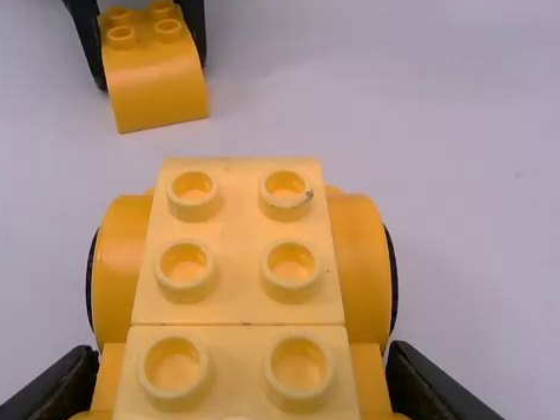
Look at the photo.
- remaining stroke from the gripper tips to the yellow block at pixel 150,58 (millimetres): 90
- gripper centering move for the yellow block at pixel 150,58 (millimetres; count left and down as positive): (31, -49)
